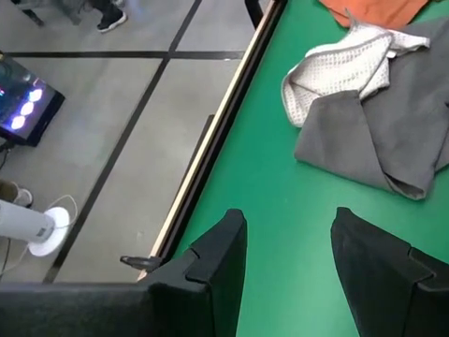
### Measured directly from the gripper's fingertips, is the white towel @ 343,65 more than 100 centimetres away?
No.

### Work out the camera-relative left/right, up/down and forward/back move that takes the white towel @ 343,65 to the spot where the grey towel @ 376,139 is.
3.5 centimetres to the right, 12.0 centimetres down, 4.3 centimetres back.

